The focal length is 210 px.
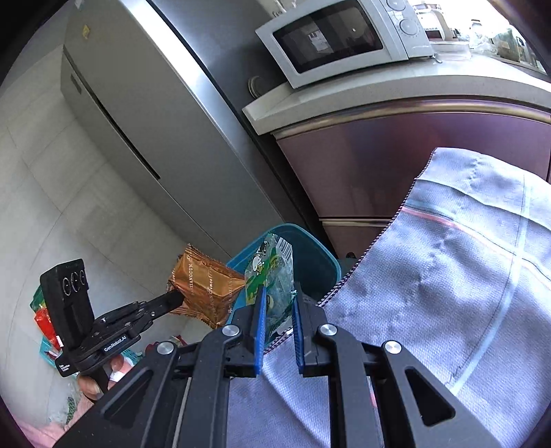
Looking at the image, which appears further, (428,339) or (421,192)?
(421,192)

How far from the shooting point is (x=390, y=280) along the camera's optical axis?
0.500 ft

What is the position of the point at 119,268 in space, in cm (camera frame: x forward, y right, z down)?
(101.2, -95.3, 18.0)

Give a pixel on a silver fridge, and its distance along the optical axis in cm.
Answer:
(137, 120), 50.9 cm

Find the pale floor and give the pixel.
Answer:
(20, 298)

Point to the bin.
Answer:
[317, 261]

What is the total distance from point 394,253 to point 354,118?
33.7cm

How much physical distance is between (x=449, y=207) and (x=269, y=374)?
222mm

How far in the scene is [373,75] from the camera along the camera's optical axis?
1.062 feet

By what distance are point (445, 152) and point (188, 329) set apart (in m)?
1.685

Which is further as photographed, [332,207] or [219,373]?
[332,207]

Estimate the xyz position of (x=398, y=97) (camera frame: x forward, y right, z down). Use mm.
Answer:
(280, 224, -262)

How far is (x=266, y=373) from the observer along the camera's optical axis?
0.493ft

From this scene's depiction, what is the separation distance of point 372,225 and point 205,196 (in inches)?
22.52

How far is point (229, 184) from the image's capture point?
601 mm

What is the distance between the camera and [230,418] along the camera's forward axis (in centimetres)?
13.5

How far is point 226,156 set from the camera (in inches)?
19.86

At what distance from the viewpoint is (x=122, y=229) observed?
102.9 cm

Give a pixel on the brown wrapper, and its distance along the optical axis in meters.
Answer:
[206,286], 0.174 meters

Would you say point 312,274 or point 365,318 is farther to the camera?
point 312,274

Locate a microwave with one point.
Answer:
(338, 37)

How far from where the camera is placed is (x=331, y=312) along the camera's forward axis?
16.6 cm
